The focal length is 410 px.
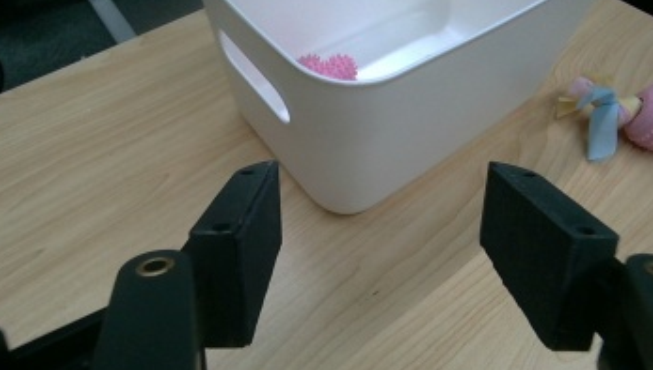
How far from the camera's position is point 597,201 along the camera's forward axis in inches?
12.45

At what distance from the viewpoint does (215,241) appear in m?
0.07

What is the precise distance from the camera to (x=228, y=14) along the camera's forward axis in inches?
8.77

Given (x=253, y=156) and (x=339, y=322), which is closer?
(x=339, y=322)

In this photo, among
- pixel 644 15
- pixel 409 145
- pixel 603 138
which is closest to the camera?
pixel 409 145

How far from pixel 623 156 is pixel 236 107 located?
0.34 m

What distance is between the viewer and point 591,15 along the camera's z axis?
17.33 inches

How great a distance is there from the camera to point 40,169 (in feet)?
1.09

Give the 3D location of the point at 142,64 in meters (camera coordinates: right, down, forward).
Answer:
(-0.178, -0.116, 0.396)

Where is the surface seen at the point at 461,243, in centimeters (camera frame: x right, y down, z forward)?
(10.0, 4.3, 29.9)

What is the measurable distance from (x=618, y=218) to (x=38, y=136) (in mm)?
477

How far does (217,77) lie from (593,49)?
1.269 ft

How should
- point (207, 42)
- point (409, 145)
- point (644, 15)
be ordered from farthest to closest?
point (644, 15)
point (207, 42)
point (409, 145)

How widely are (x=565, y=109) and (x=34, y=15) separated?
1.74 meters

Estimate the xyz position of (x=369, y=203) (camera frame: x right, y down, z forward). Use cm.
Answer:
(3.1, 1.3, 29.2)

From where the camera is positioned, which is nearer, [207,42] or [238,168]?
[238,168]

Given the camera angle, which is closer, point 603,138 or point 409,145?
point 409,145

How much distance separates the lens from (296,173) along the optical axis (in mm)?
301

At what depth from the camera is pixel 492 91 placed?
10.70 inches

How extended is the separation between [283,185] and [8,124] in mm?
247

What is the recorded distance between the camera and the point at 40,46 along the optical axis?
1.37 metres

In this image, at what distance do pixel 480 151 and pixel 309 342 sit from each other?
207mm

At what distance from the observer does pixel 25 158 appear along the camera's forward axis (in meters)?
0.34
